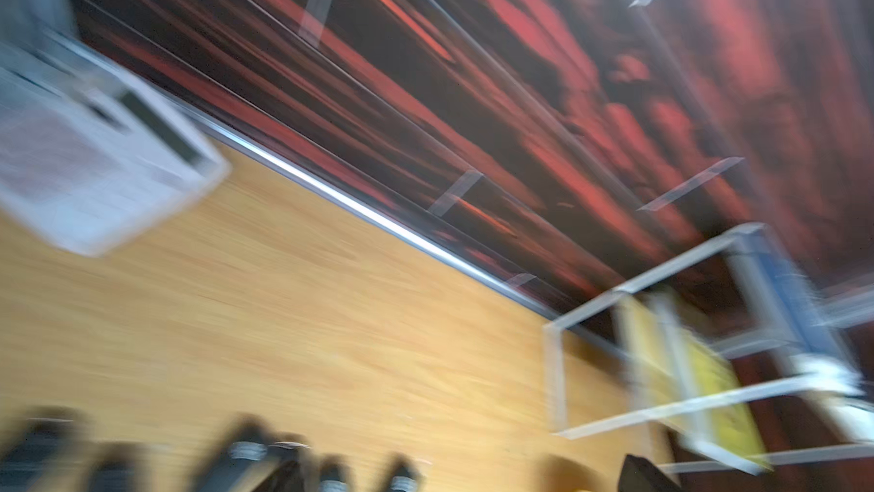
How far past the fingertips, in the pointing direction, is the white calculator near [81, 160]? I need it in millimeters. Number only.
245
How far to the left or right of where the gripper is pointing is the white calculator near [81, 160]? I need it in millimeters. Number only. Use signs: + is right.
-334
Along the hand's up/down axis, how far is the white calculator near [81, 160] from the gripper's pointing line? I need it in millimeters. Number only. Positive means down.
-52
